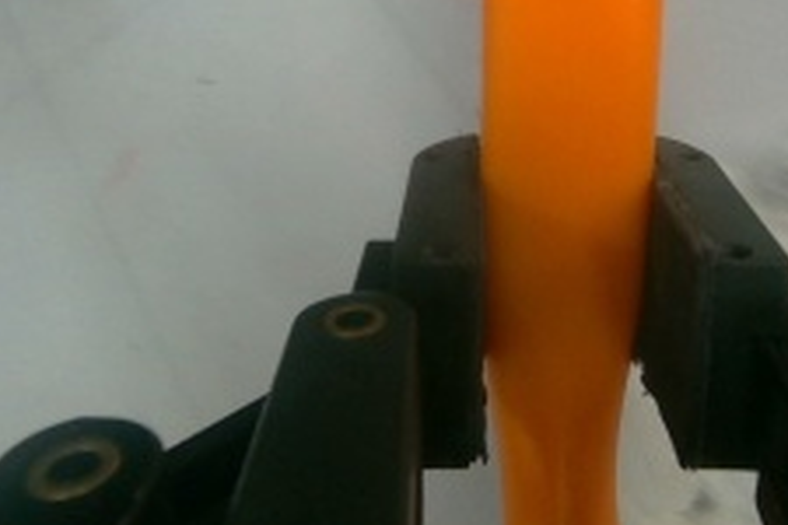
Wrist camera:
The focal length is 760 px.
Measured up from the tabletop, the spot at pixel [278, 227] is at 0.0 centimeters.
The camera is 17.0 centimeters above the tabletop.
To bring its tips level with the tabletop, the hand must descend 6.1 centimeters.
